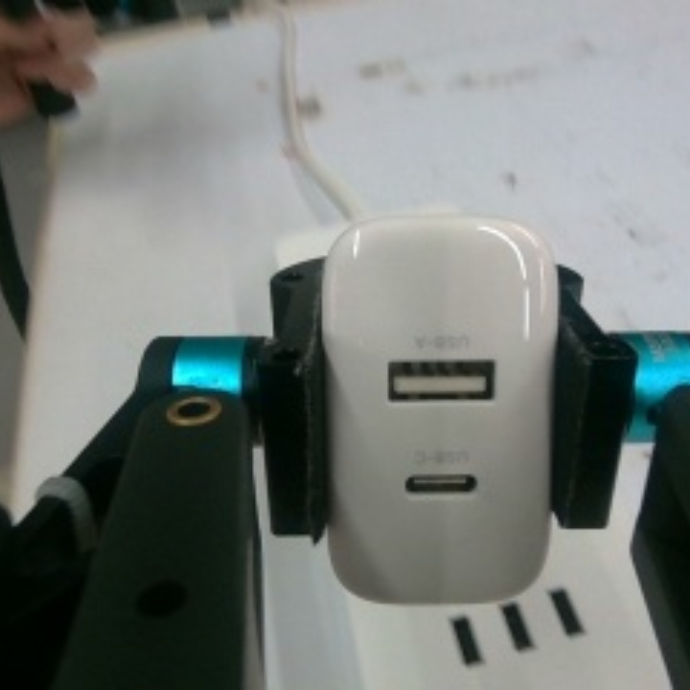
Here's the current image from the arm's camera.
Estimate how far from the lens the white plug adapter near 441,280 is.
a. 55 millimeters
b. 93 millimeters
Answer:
b
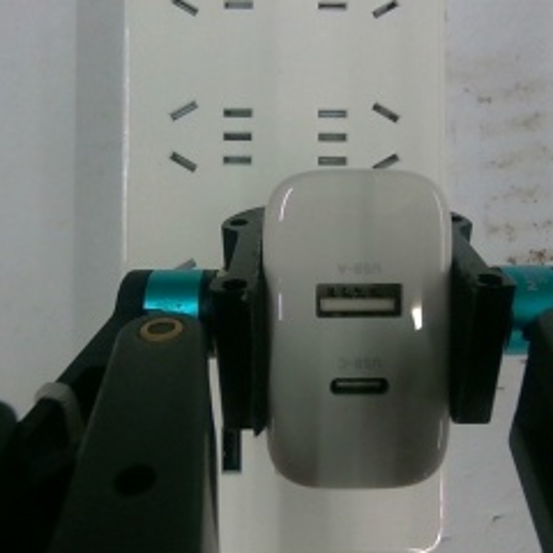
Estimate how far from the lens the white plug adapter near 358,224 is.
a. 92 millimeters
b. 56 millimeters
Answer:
a
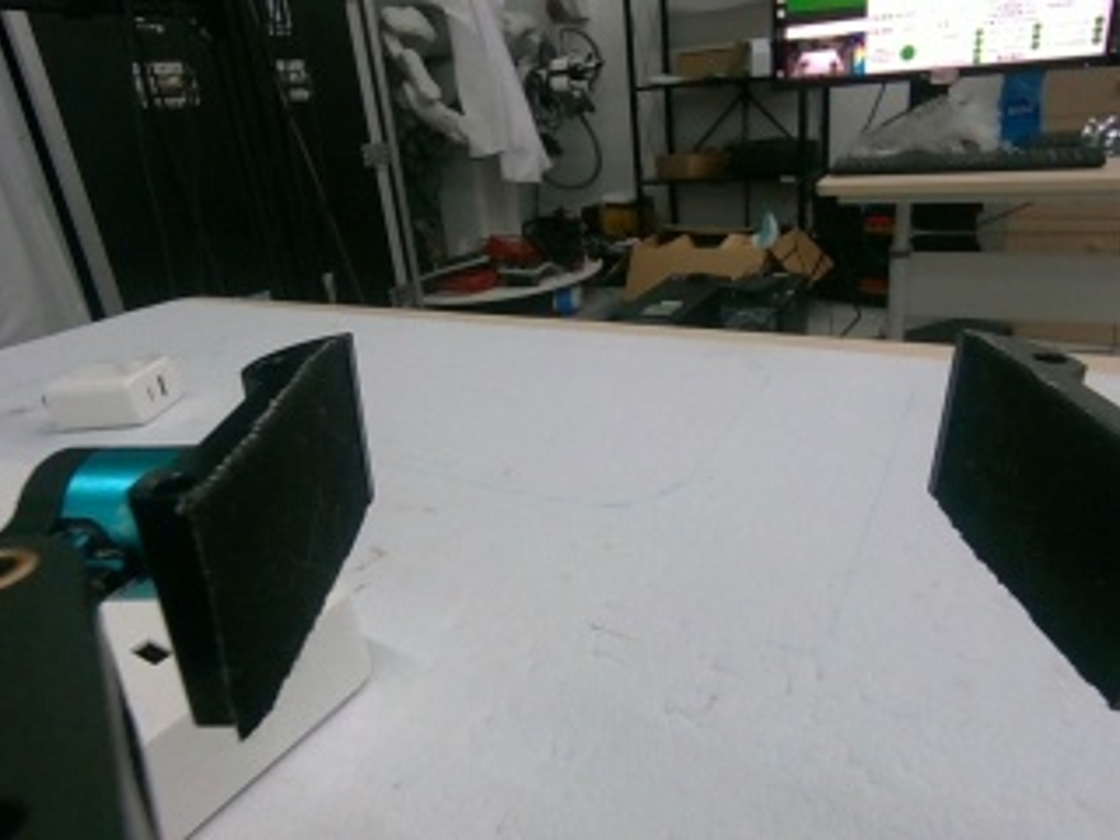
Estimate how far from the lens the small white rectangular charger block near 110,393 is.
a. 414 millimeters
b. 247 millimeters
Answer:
a
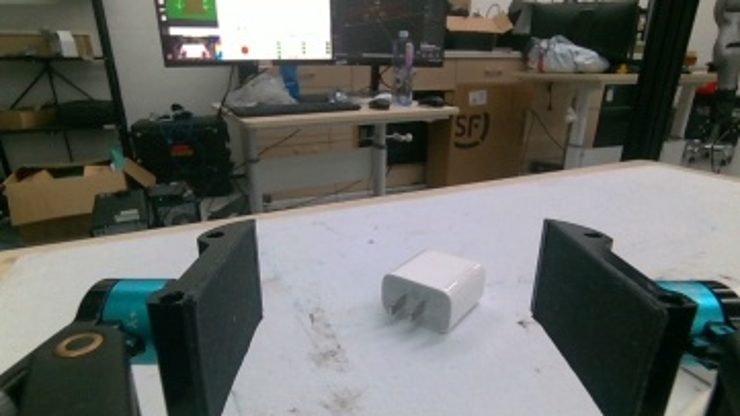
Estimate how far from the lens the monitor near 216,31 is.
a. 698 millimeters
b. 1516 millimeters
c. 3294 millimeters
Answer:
b
